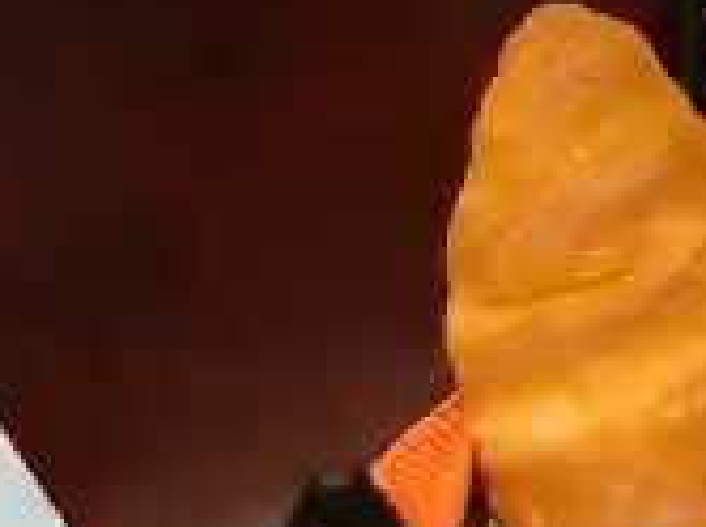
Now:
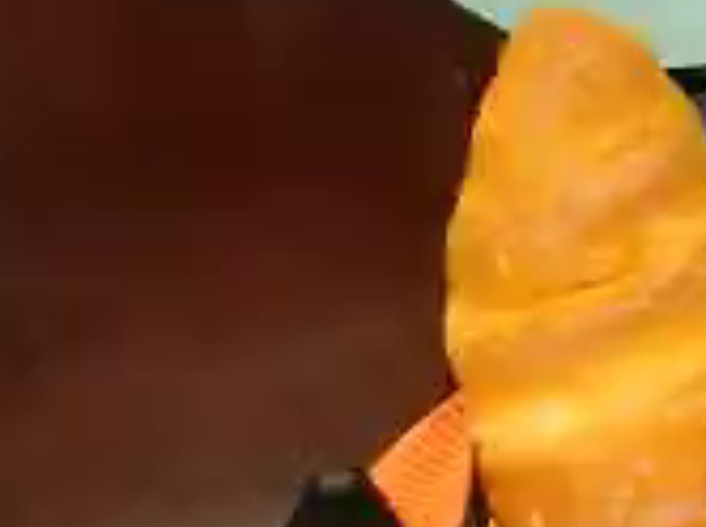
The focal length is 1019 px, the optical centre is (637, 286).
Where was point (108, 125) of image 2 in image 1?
out of view
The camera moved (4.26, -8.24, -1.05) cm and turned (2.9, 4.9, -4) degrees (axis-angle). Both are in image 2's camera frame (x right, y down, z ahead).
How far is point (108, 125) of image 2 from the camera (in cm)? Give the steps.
Match in image 1: out of view, so can't triangulate
Estimated depth ≈ 29.8 cm
